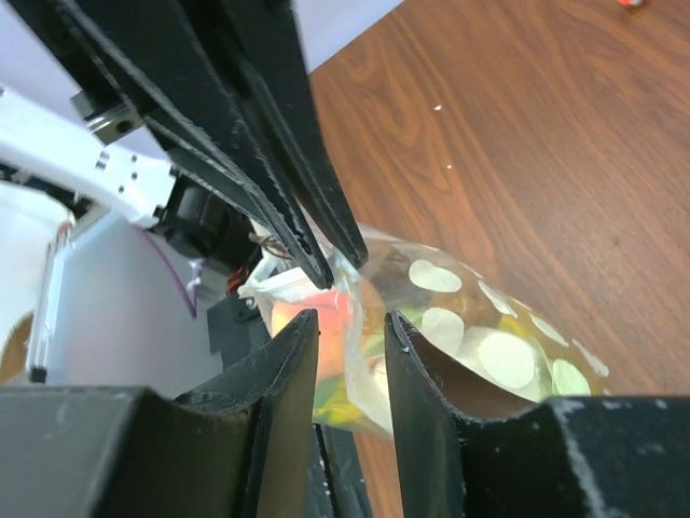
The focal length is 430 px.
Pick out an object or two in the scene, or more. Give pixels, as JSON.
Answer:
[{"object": "peach", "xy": [325, 325]}]

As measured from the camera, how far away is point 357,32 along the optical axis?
638 millimetres

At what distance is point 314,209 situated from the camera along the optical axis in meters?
0.130

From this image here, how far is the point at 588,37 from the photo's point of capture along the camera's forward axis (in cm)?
42.5

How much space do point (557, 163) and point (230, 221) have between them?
35.6 cm

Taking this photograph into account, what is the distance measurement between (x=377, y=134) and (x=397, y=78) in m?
0.087

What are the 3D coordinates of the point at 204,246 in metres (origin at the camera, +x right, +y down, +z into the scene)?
(-0.167, -0.021, 0.474)

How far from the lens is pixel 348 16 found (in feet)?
2.055

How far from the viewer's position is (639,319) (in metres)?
0.314

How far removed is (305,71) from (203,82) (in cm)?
2.7

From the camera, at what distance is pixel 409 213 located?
0.462 metres

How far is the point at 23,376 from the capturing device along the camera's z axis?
70.7 centimetres

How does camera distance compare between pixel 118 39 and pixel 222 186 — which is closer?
pixel 118 39

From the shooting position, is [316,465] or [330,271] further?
[316,465]

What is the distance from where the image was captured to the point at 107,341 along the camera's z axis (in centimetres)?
66.6

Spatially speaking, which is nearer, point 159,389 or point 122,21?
point 122,21

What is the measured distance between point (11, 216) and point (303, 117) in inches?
120.17

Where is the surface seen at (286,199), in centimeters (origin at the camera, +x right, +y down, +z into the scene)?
(-1.9, -1.9, 12.2)
